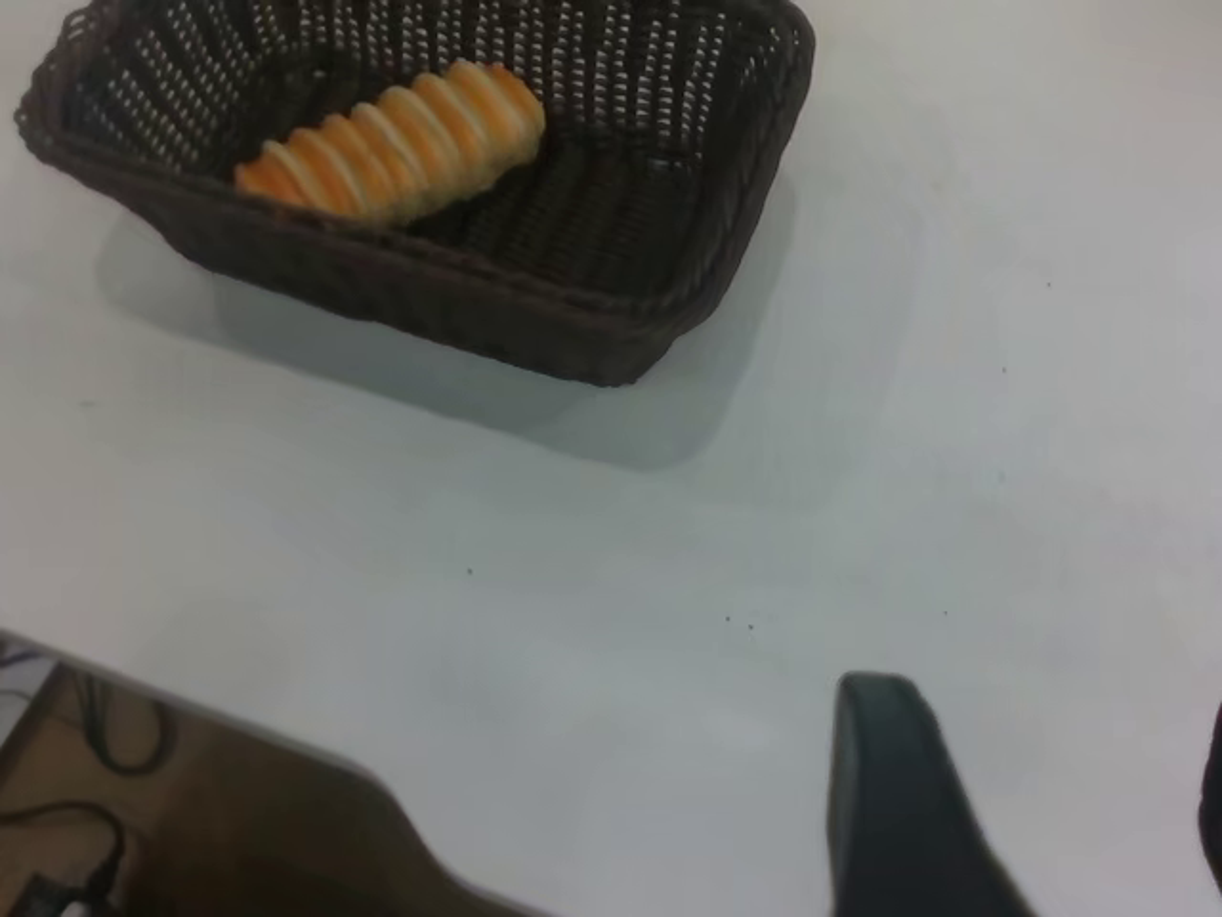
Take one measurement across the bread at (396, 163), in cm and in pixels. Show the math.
Physical span ≈ 5.3 cm
Opposite edges: (371, 104), (419, 216)
Span in pixels = √((419 - 371)² + (216 - 104)²) = 122 px
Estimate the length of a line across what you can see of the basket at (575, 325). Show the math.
Physical span ≈ 26.4 cm
Opposite edges: (98, 192), (768, 192)
Span in pixels = 768 - 98 = 670 px
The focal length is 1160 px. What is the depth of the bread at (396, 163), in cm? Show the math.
Distance from the camera = focal length · physical span / span in pixels = 1160 · 5.3 / 122 = 50.4 cm
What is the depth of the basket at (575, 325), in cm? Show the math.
Distance from the camera = focal length · physical span / span in pixels = 1160 · 26.4 / 670 = 45.7 cm
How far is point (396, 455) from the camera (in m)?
0.501
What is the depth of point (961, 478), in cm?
49.6
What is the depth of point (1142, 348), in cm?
53.1
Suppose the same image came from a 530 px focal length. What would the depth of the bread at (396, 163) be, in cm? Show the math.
Distance from the camera = focal length · physical span / span in pixels = 530 · 5.3 / 122 = 23.0 cm
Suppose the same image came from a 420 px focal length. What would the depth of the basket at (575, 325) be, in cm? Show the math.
Distance from the camera = focal length · physical span / span in pixels = 420 · 26.4 / 670 = 16.5 cm
